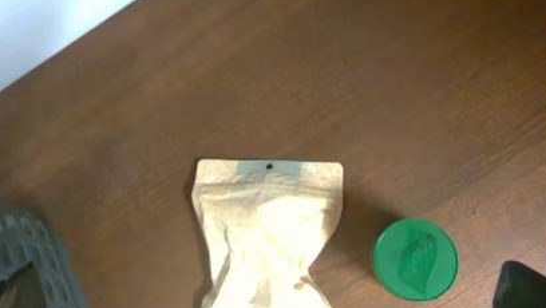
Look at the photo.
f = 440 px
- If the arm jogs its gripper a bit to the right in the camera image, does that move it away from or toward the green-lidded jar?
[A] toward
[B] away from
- A
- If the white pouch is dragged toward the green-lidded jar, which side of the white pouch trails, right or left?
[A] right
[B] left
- B
